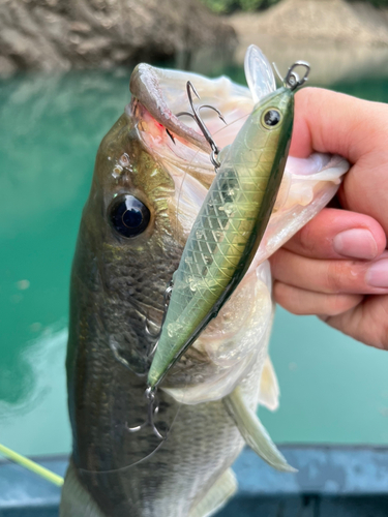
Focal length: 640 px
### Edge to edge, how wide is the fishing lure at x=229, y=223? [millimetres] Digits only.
18

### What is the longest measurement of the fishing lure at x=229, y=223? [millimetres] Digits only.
102

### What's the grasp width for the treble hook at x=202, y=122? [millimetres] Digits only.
14

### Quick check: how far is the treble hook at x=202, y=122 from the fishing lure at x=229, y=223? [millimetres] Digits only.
40

